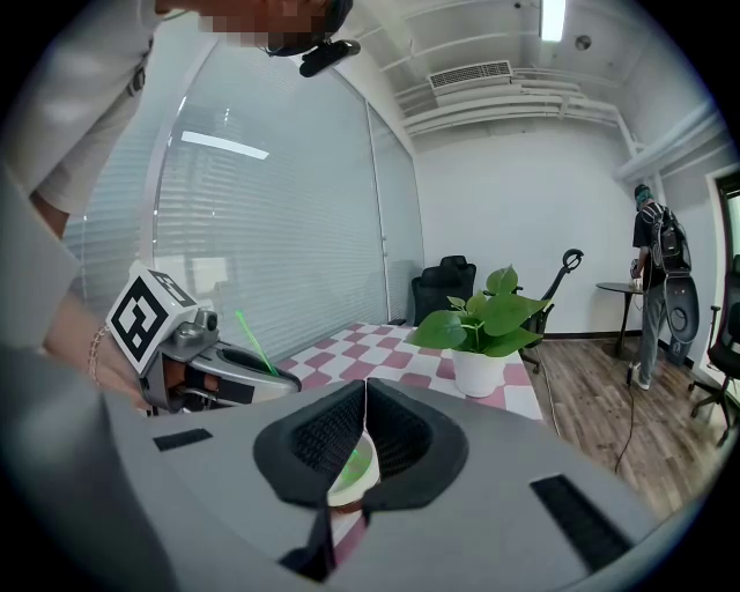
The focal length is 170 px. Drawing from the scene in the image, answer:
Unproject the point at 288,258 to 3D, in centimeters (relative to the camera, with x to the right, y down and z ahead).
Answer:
(-28.2, -12.1, 55.1)

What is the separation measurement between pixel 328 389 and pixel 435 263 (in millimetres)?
2254

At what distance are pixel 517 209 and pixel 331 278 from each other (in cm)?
220.8

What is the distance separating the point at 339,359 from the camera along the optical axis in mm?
469

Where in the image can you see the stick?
(251, 338)

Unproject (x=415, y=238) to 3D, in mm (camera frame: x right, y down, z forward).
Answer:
(450, -576, 1740)

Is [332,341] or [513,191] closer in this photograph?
[332,341]

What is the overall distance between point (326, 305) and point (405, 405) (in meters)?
0.664

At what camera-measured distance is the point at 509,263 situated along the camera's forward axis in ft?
5.602

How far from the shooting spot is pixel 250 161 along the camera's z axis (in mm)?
401

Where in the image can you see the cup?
(354,474)

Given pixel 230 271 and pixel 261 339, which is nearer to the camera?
pixel 230 271

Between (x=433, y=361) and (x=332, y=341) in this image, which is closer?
(x=433, y=361)

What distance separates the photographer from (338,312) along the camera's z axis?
30.03 inches

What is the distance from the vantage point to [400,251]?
138.3cm

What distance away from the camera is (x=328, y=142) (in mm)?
684

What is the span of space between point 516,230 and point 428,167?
136.7 cm

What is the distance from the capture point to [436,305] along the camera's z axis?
4.450 ft

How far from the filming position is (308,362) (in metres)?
0.459
